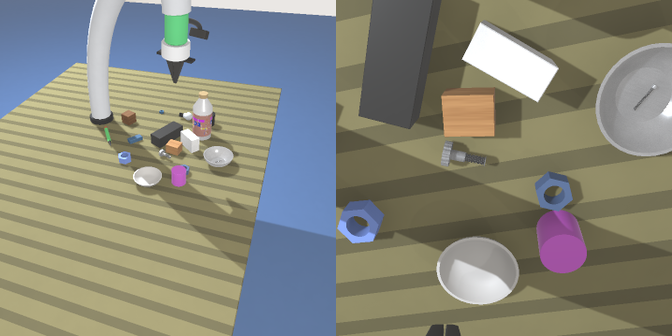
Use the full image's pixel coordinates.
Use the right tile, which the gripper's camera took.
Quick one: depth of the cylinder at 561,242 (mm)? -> 362 millimetres
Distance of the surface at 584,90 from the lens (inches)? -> 13.9 inches
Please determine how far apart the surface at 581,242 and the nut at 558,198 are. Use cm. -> 5.0 centimetres
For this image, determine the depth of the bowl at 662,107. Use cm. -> 35.6 centimetres
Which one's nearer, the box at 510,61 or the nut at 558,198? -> the box
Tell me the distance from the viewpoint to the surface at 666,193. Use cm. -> 39.4 centimetres
